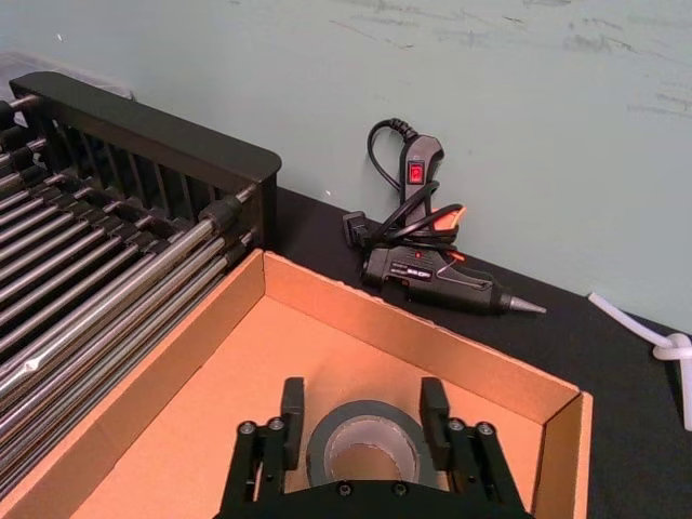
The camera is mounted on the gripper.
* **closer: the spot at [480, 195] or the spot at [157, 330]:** spot at [157, 330]
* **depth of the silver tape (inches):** 8.7
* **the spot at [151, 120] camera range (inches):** 10.9
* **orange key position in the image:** no orange key visible
